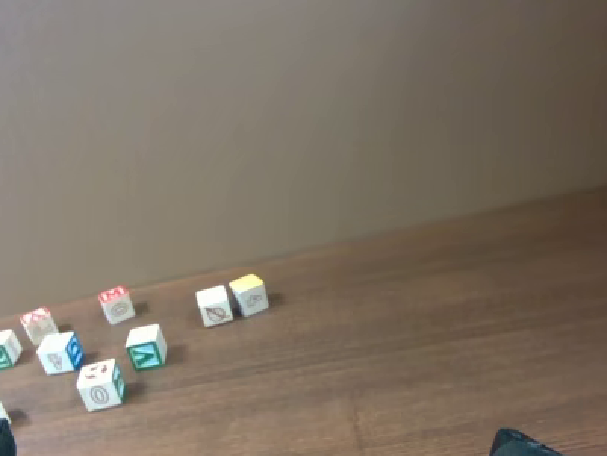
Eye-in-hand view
| estimated width of the cat-picture cube at (146,347) | 1.4 in |
| depth reading for the cat-picture cube at (146,347) | 17.9 in |
